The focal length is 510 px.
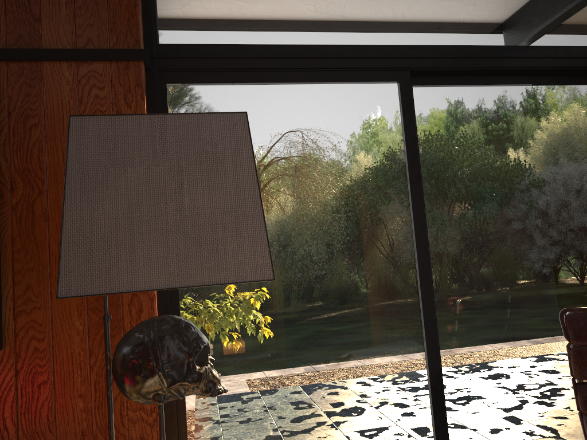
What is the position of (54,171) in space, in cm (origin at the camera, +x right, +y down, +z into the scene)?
(-86, -18, 183)

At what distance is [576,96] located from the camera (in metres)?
2.42

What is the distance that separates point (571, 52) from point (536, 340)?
4.37ft

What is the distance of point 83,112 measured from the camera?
187cm

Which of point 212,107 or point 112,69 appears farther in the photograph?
point 212,107

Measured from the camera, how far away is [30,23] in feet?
6.12

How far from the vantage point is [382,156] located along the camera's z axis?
2154 mm

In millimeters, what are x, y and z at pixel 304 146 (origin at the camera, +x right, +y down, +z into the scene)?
(44, -303, 2093)

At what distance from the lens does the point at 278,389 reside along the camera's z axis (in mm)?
1973

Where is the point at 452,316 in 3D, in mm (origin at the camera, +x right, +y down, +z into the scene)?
(683, 415, 2184)

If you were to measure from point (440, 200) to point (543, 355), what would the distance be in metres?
0.82

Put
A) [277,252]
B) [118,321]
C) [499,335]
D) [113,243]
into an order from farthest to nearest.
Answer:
1. [499,335]
2. [277,252]
3. [118,321]
4. [113,243]

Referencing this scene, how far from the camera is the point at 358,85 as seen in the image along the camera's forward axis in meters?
2.17

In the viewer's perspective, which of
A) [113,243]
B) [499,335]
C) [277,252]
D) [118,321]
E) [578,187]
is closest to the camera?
[113,243]

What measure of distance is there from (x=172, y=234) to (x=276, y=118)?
1.39m

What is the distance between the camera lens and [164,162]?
785mm

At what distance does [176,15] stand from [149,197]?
1526 mm

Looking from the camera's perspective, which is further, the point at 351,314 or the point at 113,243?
the point at 351,314

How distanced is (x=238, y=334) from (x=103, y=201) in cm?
130

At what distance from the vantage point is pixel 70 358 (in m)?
1.77

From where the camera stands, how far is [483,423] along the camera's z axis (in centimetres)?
216

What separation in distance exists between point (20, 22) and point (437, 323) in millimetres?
2008

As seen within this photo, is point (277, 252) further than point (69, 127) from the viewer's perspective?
Yes
